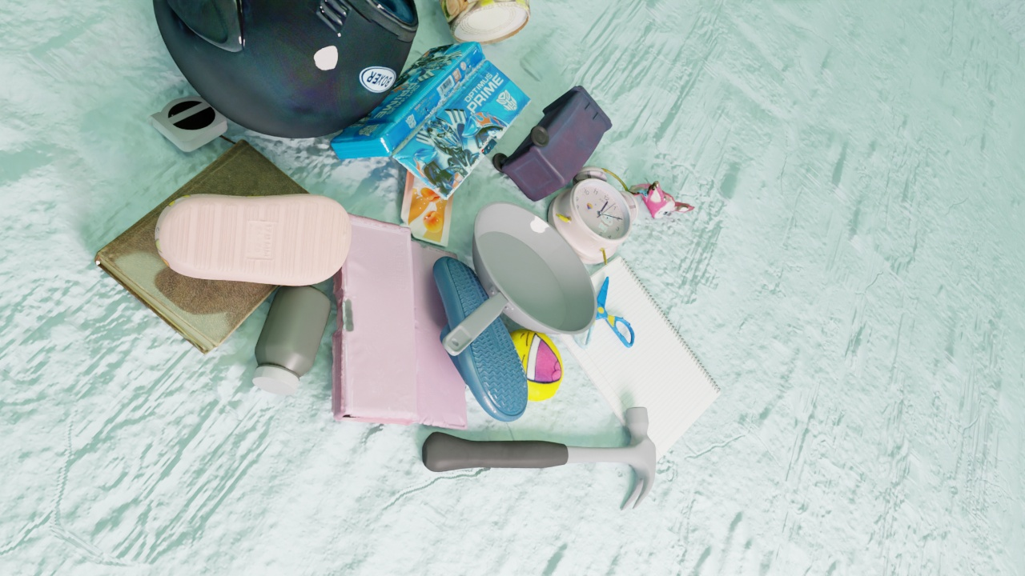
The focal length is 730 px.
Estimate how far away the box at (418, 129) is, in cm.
93.5
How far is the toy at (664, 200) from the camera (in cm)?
113.3
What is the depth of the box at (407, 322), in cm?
82.7
